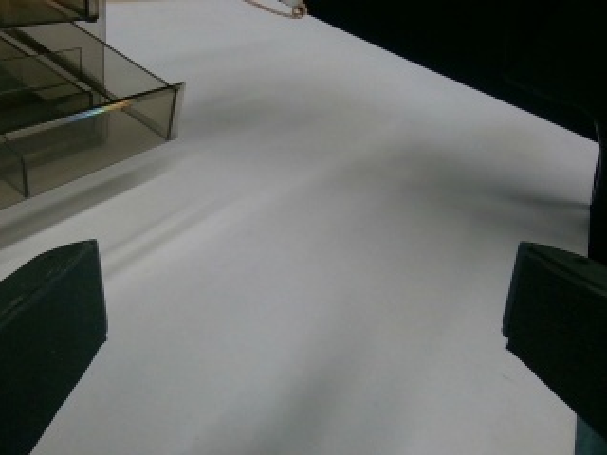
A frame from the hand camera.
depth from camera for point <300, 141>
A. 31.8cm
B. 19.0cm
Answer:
A
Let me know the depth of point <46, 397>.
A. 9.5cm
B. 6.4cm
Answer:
B
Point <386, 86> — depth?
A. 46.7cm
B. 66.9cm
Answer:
A
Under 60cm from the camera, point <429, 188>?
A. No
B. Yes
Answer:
B
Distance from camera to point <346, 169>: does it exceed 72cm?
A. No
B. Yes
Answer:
A
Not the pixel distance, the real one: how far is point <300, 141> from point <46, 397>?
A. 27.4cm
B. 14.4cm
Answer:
A
